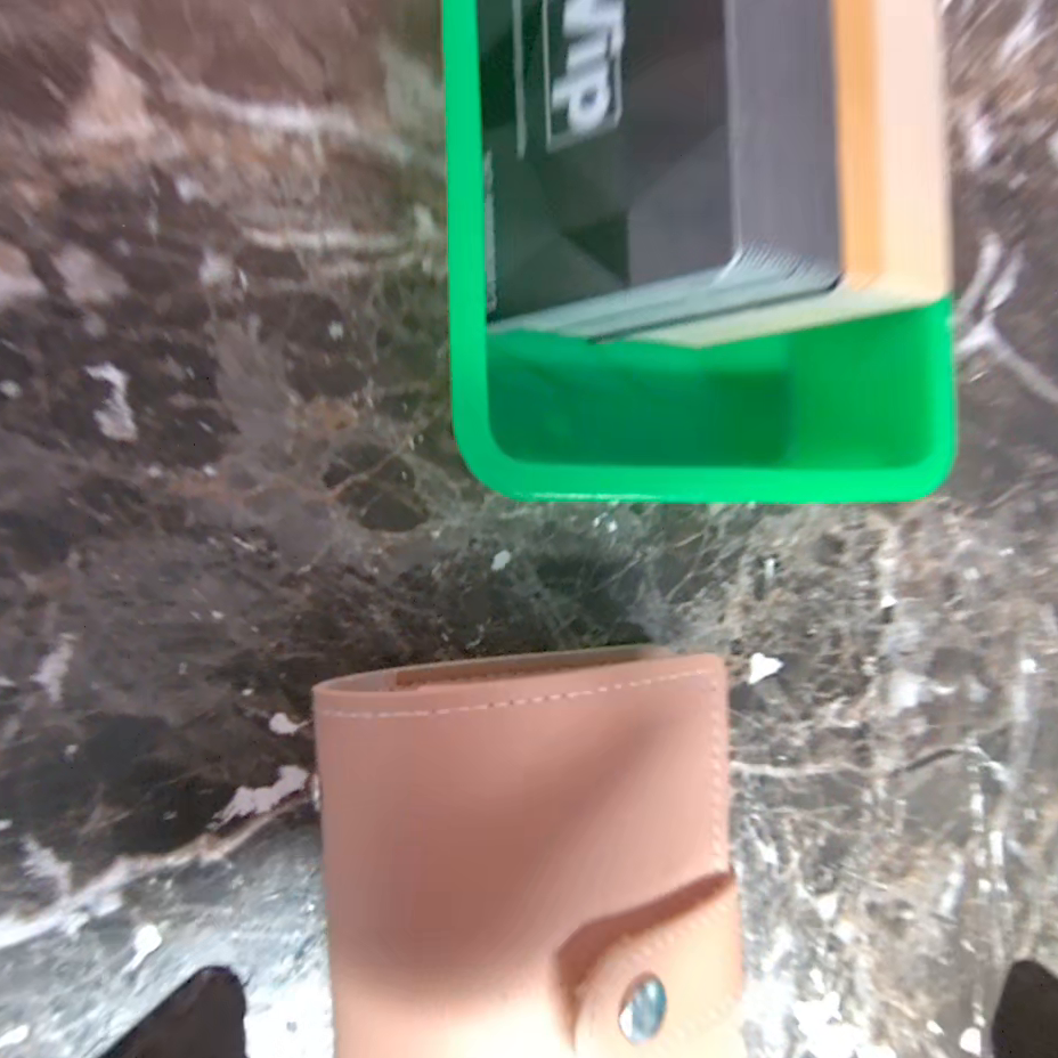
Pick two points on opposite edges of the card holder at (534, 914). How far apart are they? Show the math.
True span ≈ 7.3 cm
Opposite edges: (331, 979), (743, 956)
Apparent span = √((743 − 331)² + (979 − 956)²) = 413 px
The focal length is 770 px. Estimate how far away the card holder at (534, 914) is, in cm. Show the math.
Depth = focal length × true span ÷ apparent span = 770 × 7.3 ÷ 413 = 13.6 cm
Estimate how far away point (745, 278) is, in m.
0.13
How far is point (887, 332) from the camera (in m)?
0.15
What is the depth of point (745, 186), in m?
0.13
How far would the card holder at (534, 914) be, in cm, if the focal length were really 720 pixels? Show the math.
Depth = focal length × true span ÷ apparent span = 720 × 7.3 ÷ 413 = 12.7 cm
